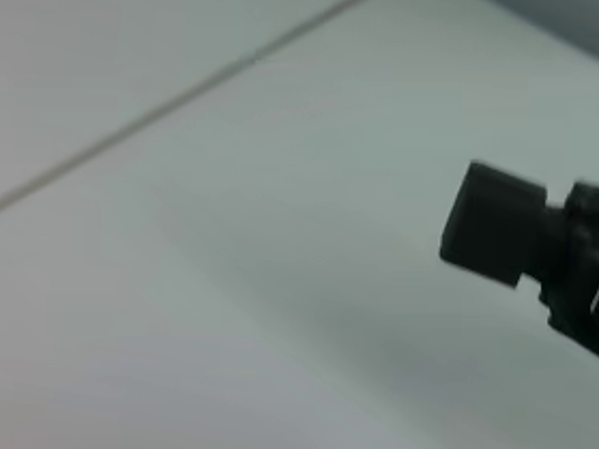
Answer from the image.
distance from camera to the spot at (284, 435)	43 cm.
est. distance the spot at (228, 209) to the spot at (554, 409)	14 cm.
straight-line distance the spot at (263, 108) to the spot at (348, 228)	8 cm.
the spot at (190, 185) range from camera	51 cm.
